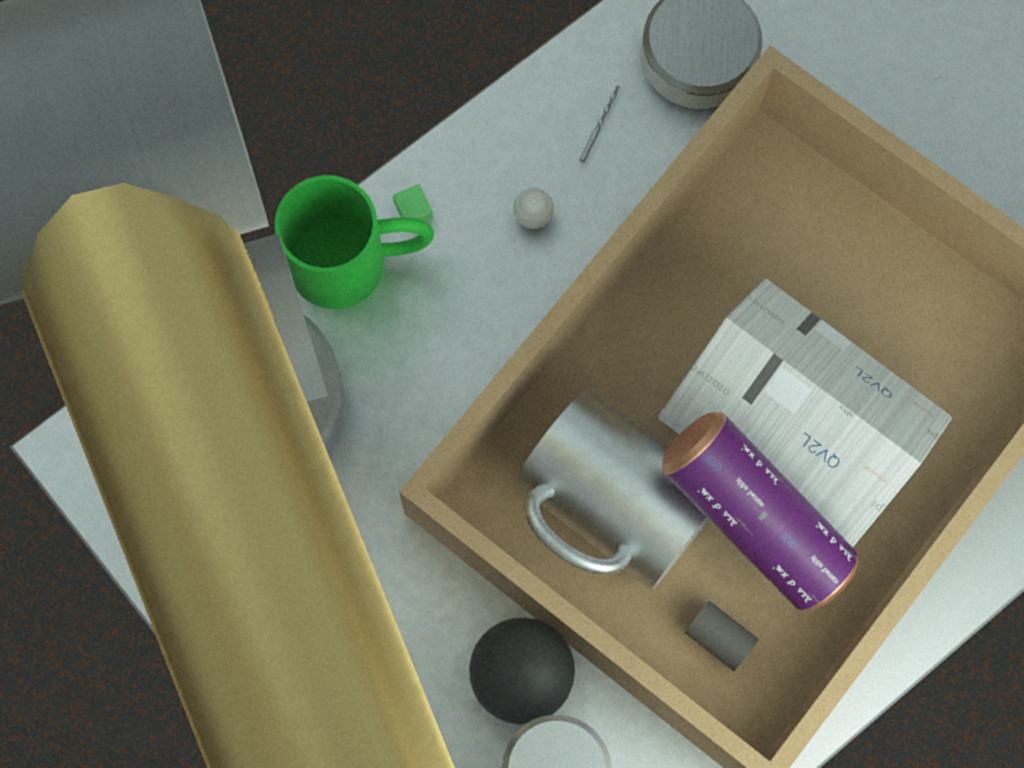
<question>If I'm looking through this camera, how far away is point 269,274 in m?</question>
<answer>~1.13 meters</answer>
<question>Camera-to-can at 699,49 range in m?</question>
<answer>~1.35 meters</answer>
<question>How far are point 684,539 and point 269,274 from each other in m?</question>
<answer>~0.31 meters</answer>
